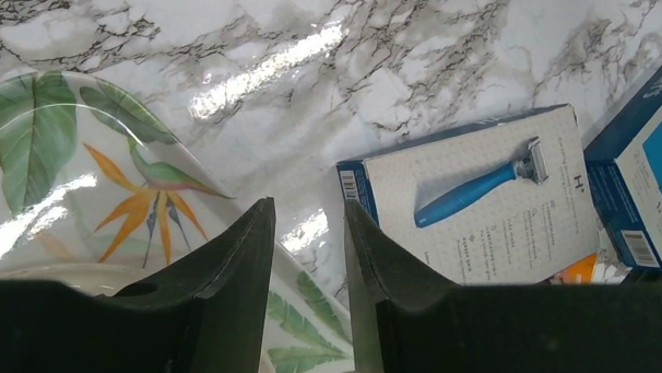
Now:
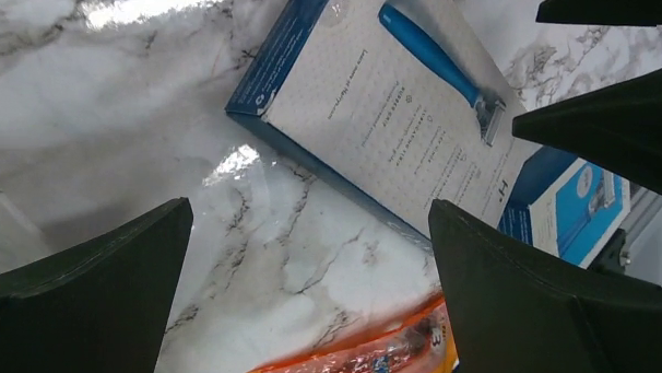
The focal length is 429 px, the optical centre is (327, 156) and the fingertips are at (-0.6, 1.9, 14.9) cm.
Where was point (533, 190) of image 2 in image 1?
[617, 145]
